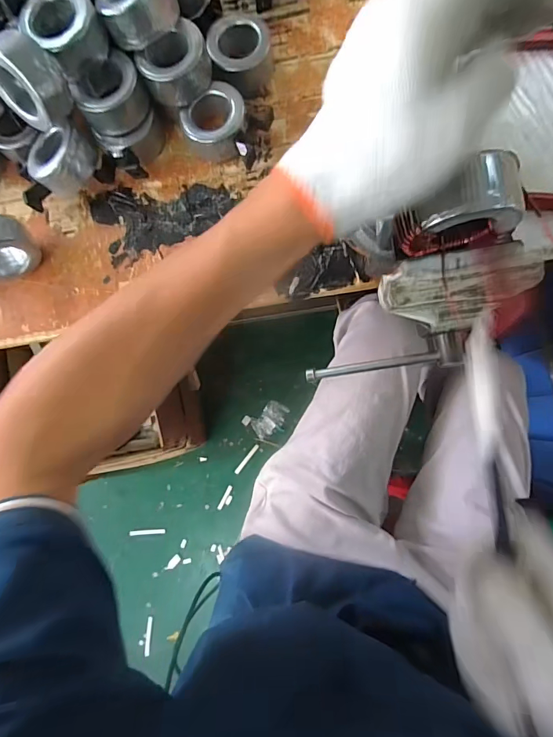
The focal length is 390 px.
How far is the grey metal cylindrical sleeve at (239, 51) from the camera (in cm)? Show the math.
Edge pixels: (246, 13), (246, 99)
Physical size: about 9.2 cm
Apparent size = 99 - 13 = 86 px
Depth = focal length * physical size / apparent size = 390 * 9.2 / 86 = 41.7 cm
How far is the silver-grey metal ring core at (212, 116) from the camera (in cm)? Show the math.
Edge pixels: (214, 80), (214, 162)
Physical size: about 8.7 cm
Apparent size = 162 - 80 = 82 px
Depth = focal length * physical size / apparent size = 390 * 8.7 / 82 = 41.4 cm
